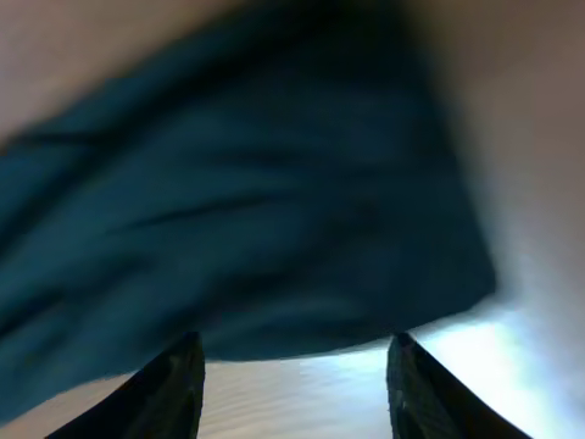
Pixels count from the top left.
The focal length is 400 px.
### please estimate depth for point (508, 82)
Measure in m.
approximately 0.135 metres

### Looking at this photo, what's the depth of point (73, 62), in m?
approximately 0.159 metres

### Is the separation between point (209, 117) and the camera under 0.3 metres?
yes

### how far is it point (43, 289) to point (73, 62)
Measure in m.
approximately 0.126 metres

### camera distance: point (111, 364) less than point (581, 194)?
no

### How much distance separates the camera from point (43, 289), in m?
approximately 0.216 metres

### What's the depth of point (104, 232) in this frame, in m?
approximately 0.193 metres

